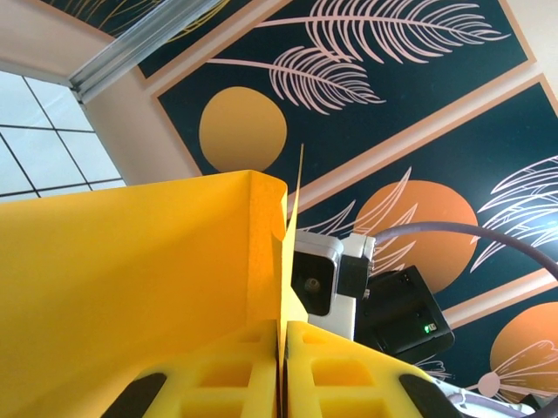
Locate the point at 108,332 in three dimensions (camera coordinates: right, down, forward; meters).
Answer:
(-0.067, 0.048, 0.135)

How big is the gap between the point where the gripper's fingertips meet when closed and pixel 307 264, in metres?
0.101

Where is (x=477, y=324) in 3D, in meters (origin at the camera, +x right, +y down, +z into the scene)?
(0.400, 0.227, 0.683)

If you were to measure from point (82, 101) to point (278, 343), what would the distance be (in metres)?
0.807

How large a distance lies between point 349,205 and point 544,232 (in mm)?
362

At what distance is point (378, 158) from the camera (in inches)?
25.90

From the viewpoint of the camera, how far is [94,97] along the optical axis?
726mm

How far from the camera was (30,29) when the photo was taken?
0.526 metres

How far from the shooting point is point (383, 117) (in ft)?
2.119

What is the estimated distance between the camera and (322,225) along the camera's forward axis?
69.6 cm

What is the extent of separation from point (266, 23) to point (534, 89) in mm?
497

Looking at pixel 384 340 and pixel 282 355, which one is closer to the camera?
pixel 282 355

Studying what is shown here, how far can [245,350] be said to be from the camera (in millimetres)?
72

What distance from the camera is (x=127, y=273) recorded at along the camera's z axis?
0.134 m

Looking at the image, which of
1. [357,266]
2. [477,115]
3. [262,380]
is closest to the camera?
[262,380]

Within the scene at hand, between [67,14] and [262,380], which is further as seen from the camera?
[67,14]

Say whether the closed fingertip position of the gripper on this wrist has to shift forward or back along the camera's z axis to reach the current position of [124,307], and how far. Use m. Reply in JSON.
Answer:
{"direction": "forward", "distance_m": 0.043}

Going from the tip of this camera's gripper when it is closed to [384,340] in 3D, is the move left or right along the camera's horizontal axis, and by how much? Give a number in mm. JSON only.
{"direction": "right", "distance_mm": 81}

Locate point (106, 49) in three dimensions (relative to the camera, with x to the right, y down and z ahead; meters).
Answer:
(-0.335, -0.318, 0.670)

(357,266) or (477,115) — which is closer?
(357,266)

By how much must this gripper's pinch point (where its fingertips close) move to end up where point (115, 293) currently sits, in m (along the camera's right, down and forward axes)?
(-0.064, -0.002, 0.040)

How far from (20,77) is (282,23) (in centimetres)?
45.4

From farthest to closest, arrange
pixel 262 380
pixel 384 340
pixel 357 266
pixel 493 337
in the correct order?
pixel 493 337 > pixel 384 340 > pixel 357 266 > pixel 262 380

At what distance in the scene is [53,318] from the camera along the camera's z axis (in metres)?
0.123

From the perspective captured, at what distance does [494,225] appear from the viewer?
647 millimetres

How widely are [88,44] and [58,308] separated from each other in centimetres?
67.1

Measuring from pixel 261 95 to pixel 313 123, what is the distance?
118 millimetres
